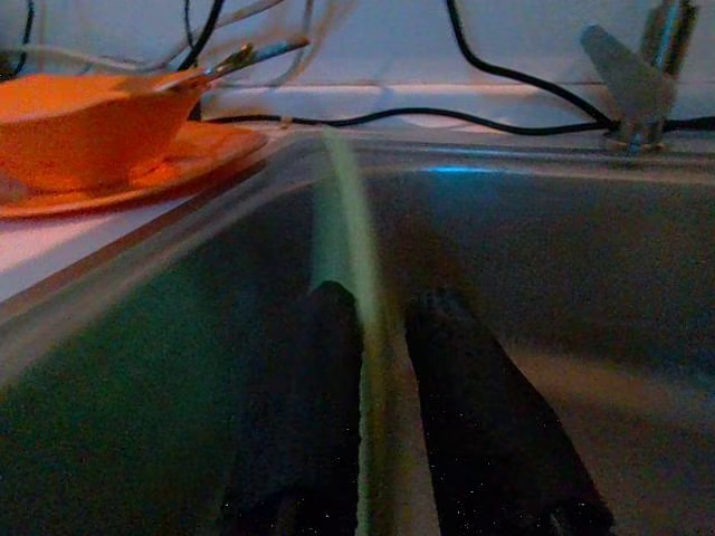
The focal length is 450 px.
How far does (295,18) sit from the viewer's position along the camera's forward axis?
413 millimetres

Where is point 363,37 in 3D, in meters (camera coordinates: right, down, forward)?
(0.007, -0.203, 0.403)

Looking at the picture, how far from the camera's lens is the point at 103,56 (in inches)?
19.69

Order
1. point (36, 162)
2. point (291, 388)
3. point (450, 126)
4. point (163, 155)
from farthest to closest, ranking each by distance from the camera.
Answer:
1. point (450, 126)
2. point (163, 155)
3. point (36, 162)
4. point (291, 388)

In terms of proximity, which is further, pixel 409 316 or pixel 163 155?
pixel 163 155

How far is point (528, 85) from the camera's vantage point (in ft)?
1.193

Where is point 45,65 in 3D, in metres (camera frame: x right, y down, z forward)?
(-0.368, -0.233, 0.527)

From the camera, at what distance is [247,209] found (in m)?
0.276

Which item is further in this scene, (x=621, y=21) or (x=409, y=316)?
(x=621, y=21)

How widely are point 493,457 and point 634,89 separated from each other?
29.9cm

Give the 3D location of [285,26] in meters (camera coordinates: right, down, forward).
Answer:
(-0.066, -0.222, 0.419)

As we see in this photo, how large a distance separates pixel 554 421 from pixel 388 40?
0.399m

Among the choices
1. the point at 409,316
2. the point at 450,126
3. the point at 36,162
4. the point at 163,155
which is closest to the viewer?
the point at 409,316

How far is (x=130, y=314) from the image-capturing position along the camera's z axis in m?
0.197

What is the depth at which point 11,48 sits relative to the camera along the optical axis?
539mm

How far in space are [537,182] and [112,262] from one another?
0.869 ft

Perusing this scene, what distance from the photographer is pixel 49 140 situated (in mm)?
245

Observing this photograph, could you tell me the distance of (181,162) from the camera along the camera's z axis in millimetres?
323

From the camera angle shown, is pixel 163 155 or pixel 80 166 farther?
pixel 163 155

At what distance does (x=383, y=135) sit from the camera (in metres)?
0.377

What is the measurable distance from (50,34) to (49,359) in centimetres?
52.6

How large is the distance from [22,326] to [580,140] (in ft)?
1.196

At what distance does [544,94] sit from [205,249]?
0.294 m
